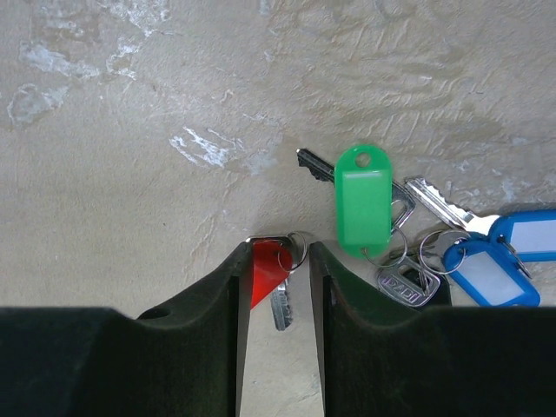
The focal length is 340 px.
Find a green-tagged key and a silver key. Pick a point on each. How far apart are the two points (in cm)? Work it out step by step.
Green-tagged key: pixel (363, 168), depth ≈ 13.2 cm
Silver key: pixel (458, 217), depth ≈ 13.8 cm
Gap in the image plane ≈ 4.4 cm
Depth gap = 13.8 - 13.2 = 0.6 cm
Distance = √(gap in the image plane² + depth gap²) = √(4.4² + 0.6²) = 4.4 cm
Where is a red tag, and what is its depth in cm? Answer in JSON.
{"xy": [269, 274], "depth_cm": 14.8}
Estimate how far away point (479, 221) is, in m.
0.137
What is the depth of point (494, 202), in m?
0.135
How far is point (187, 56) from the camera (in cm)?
12.9
